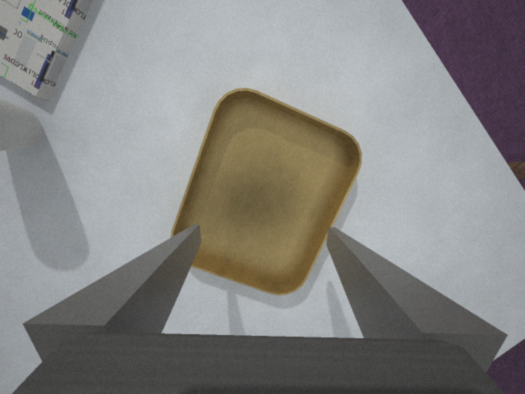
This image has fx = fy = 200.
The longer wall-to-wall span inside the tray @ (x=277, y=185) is 0.172 m.
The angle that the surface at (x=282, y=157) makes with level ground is 0°.
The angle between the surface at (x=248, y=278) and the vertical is 1°.
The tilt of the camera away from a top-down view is 11°.
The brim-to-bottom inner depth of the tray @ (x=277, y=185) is 0.020 m.
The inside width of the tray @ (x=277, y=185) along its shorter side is 0.140 m.
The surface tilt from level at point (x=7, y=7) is 0°.
